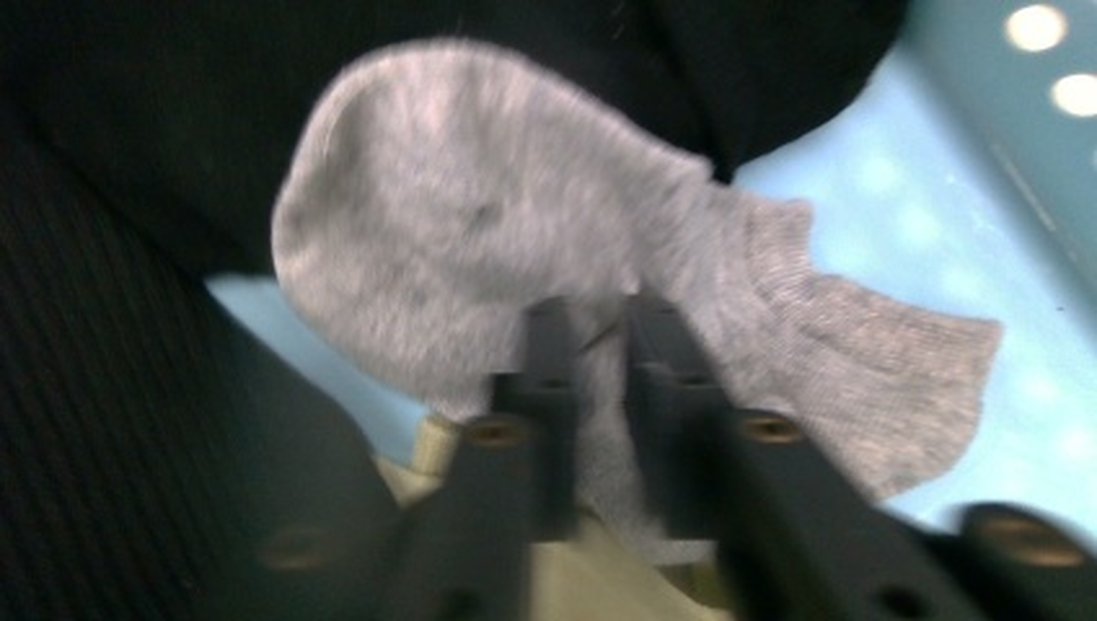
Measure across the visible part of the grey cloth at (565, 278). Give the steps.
True span ≈ 12.1 cm
Opposite edges: (301, 143), (941, 471)
Span in pixels = √((941 - 301)² + (471 - 143)²) = 719 px
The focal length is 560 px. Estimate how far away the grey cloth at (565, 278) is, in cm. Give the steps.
Distance from the camera = focal length × true span / span in pixels = 560 × 12.1 / 719 = 9.4 cm
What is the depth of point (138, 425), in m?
0.123
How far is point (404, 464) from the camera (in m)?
0.116
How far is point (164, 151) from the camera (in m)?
0.116
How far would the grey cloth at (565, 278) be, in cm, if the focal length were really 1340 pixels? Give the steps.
Distance from the camera = focal length × true span / span in pixels = 1340 × 12.1 / 719 = 22.6 cm
